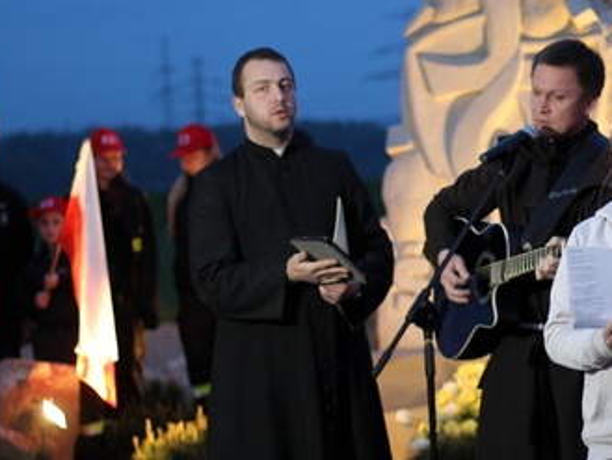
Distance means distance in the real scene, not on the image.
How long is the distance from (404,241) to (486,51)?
1.48 metres

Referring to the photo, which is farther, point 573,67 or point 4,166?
point 4,166

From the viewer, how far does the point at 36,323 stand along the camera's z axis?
13222 millimetres

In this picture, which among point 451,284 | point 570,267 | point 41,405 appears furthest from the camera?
point 41,405

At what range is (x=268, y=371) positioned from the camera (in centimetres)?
658

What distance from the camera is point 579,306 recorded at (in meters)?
4.90

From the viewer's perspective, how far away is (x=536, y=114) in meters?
6.40

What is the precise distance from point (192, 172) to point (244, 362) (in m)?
6.44

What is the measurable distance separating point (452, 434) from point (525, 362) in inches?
206

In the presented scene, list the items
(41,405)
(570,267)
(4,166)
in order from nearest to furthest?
1. (570,267)
2. (41,405)
3. (4,166)

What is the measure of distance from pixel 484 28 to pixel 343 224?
6685mm

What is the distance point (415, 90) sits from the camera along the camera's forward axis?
13.2m

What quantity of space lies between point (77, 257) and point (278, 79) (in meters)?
6.20

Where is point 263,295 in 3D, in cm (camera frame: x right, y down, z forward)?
(-15, 23, 645)

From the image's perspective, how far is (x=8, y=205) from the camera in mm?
13238

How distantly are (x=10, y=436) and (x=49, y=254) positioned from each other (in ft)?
5.27

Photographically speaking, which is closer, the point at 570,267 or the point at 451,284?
the point at 570,267

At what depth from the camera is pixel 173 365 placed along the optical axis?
17988mm

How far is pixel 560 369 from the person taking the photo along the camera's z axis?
6356mm

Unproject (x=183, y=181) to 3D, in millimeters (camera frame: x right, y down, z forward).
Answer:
(-898, -353, 13418)

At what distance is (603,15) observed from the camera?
12.7m

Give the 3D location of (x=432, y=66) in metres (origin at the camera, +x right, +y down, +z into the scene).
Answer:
(0.92, -1.18, 13.18)

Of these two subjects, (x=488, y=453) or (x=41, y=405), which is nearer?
(x=488, y=453)
